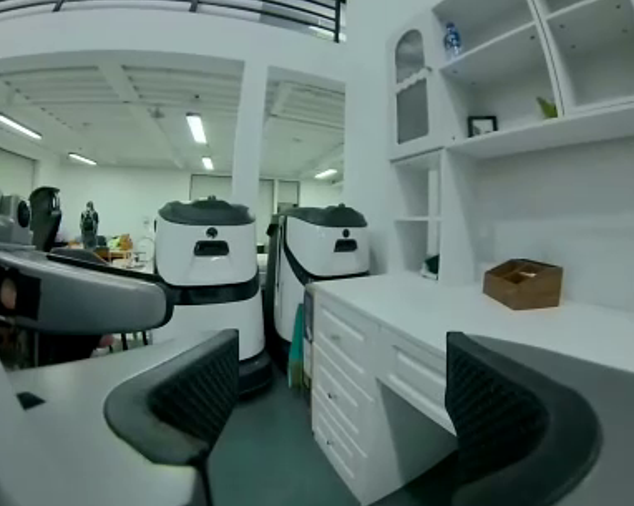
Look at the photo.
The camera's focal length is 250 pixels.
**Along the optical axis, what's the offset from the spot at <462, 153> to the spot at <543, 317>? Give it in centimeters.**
That's about -29.3 cm.

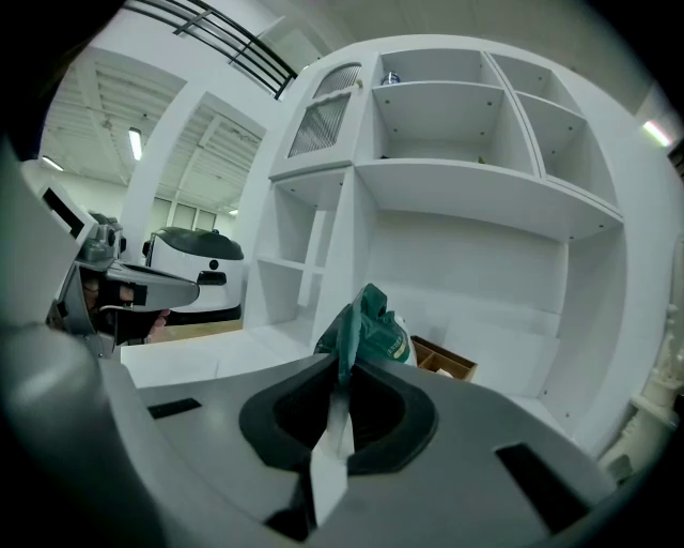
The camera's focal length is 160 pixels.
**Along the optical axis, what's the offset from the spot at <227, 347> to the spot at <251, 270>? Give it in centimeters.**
That's about 10.9 cm.

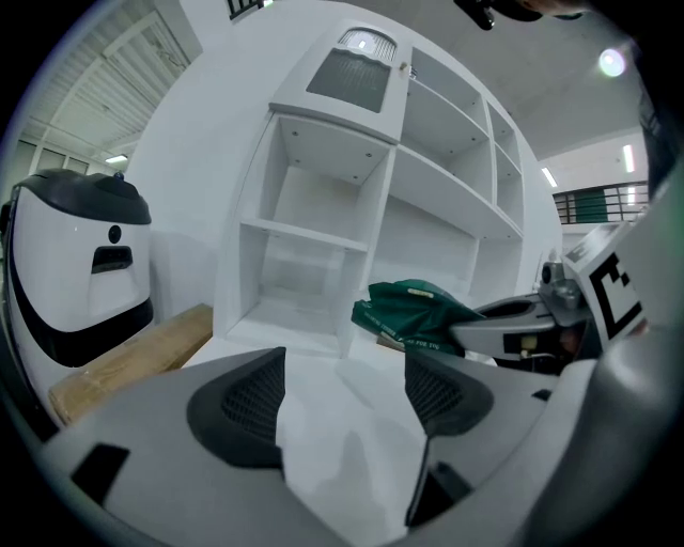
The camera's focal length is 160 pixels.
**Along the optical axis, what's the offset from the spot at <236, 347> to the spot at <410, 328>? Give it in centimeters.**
That's about -10.2 cm.

